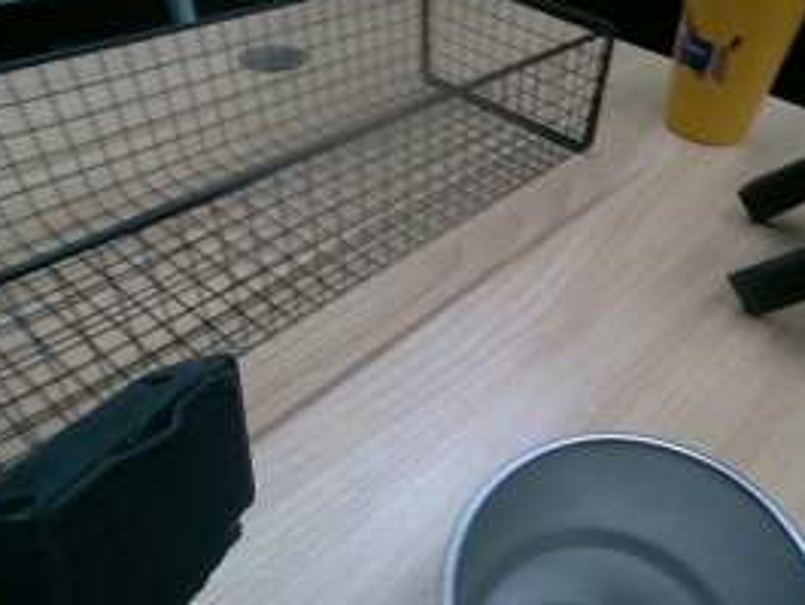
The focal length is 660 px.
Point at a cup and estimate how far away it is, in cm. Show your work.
Position in the image: (742, 13)
Endpoints: (675, 44), (783, 62)
Size in the image = sqrt((783 - 675)**2 + (62 - 44)**2) = 109 px
True size ~ 6.8 cm
Depth = focal length * true size / size in the image = 660 * 6.8 / 109 = 41.2 cm
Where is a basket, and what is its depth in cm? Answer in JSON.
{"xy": [135, 193], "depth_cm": 34.6}
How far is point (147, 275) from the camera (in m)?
0.299
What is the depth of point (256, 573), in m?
0.209
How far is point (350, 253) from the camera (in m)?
0.325
